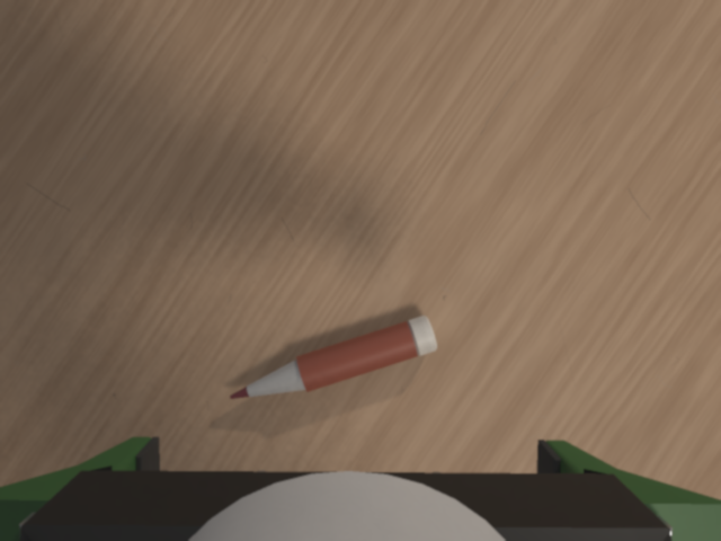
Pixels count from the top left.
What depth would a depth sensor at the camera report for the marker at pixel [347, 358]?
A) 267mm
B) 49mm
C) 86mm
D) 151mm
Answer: A) 267mm
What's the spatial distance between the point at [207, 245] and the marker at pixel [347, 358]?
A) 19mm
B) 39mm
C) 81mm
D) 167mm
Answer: C) 81mm
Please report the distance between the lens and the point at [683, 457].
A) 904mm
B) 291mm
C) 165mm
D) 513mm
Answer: B) 291mm
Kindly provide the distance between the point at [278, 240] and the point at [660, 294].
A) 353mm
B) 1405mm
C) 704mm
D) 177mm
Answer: D) 177mm
